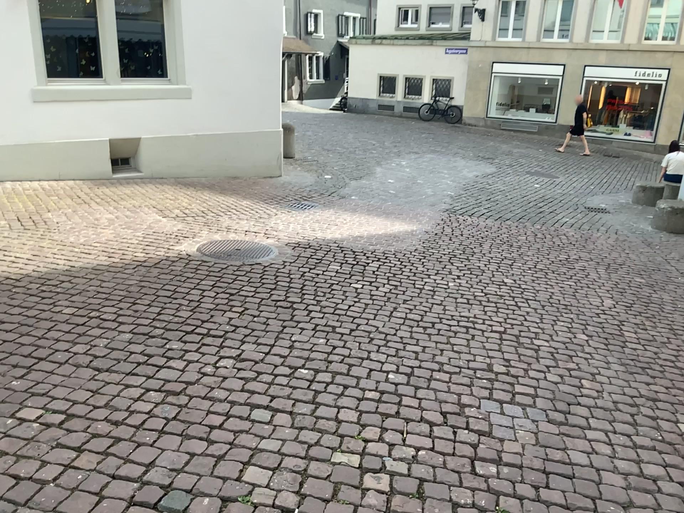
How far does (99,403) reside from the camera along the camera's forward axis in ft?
8.21

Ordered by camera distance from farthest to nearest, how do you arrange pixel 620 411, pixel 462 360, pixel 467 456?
pixel 462 360, pixel 620 411, pixel 467 456

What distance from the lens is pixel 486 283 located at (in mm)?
4715

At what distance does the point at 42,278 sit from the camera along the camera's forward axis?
13.1ft

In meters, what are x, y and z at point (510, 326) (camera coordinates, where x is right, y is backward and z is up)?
(1.18, -3.84, -0.47)

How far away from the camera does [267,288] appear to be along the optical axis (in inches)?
163

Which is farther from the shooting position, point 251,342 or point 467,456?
point 251,342

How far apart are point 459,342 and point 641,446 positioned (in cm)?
117

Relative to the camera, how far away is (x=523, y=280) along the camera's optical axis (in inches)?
193

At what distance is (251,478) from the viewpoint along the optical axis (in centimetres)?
211

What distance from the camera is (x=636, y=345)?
3.75 m

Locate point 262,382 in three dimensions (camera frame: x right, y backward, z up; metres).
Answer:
(-0.37, -2.83, -0.62)

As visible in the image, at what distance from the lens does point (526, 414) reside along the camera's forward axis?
2742mm

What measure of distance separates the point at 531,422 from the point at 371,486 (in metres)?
0.97

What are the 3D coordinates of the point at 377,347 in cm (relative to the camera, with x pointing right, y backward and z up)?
(24, -332, -53)

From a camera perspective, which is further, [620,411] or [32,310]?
[32,310]

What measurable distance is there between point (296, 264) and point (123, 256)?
1.42 m

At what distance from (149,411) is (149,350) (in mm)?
619

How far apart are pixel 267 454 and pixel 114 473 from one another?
0.57 m

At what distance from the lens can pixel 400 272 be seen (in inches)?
189

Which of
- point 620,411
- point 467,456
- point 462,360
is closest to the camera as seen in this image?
point 467,456

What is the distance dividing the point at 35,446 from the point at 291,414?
1.03m
